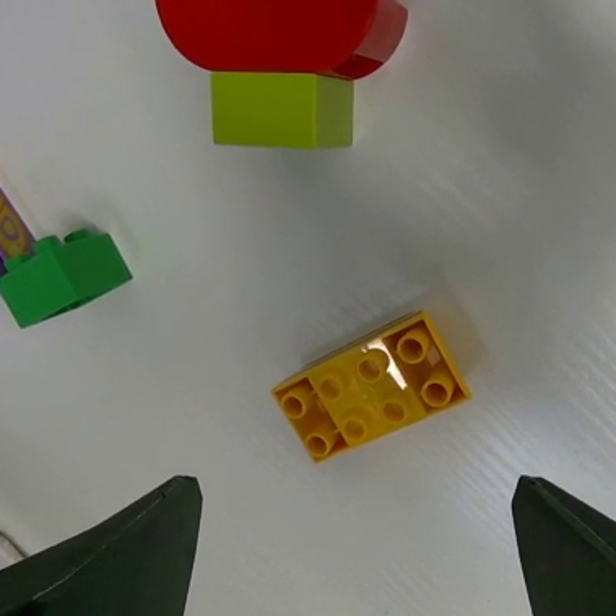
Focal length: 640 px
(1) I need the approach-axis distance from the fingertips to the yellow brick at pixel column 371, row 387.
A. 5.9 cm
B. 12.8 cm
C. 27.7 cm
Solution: A
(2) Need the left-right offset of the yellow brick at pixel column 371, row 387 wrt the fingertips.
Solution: right by 0.5 cm
